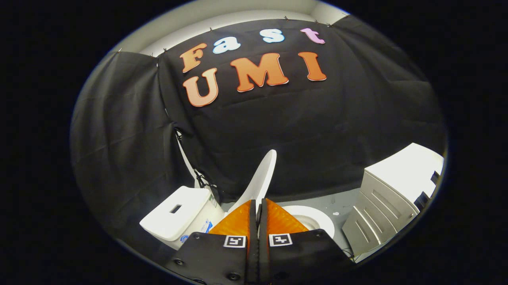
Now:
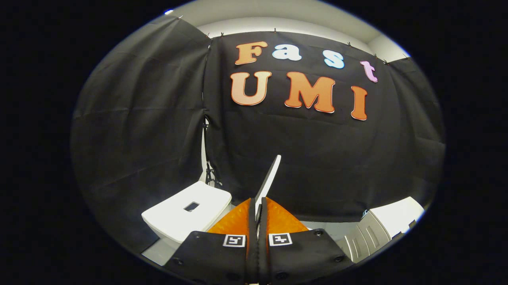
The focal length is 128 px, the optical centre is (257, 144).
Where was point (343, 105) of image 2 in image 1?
[296, 72]
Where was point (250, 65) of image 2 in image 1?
[196, 68]
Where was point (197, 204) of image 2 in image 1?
[186, 206]
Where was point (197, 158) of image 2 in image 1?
[184, 169]
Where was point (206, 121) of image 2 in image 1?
[178, 133]
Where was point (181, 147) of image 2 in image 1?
[165, 161]
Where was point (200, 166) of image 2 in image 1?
[190, 176]
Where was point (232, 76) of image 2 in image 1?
[184, 84]
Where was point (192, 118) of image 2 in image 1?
[164, 135]
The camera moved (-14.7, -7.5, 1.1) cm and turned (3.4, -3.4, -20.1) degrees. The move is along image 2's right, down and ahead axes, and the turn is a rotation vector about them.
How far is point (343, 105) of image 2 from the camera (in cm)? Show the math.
Same point in image 1: (296, 72)
Lens distortion: too large to triangulate
Estimated depth ≈ 77.1 cm
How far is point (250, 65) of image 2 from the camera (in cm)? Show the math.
Same point in image 1: (196, 68)
Lens distortion: too large to triangulate
Estimated depth ≈ 90.2 cm
